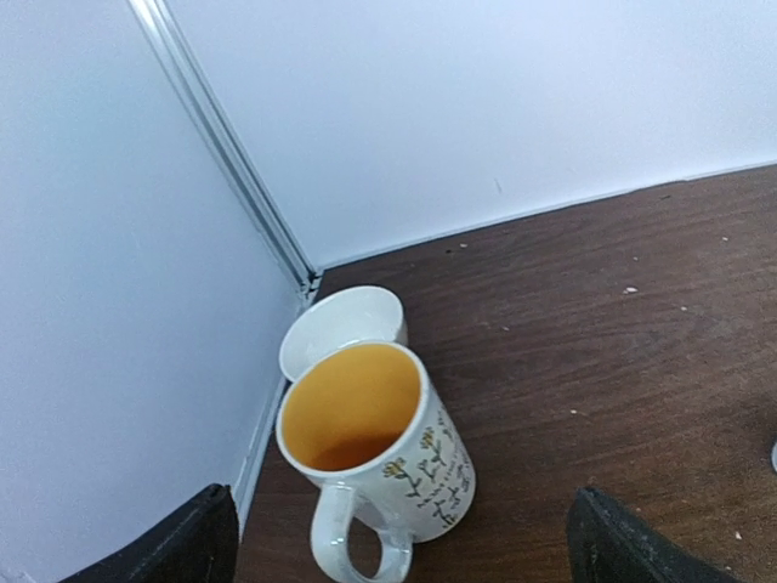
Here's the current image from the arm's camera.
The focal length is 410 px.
The side-to-side move that centers the gripper on the mug at (366, 428) is 24mm to the left.
The z-distance from the camera to the mug at (366, 428) is 251mm.
